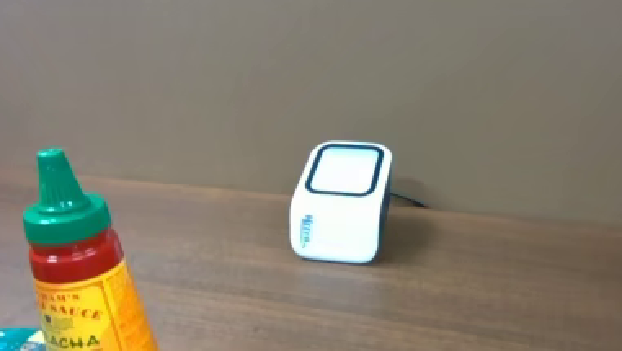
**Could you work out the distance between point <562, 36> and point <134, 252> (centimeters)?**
approx. 49.1 centimeters

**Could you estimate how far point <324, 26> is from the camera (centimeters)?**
approx. 60.6 centimeters

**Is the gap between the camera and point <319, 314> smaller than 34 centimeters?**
no

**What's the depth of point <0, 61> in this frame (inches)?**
approx. 31.0 inches

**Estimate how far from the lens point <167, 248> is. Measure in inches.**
approx. 22.6 inches

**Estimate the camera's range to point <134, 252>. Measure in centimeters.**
approx. 57.0 centimeters

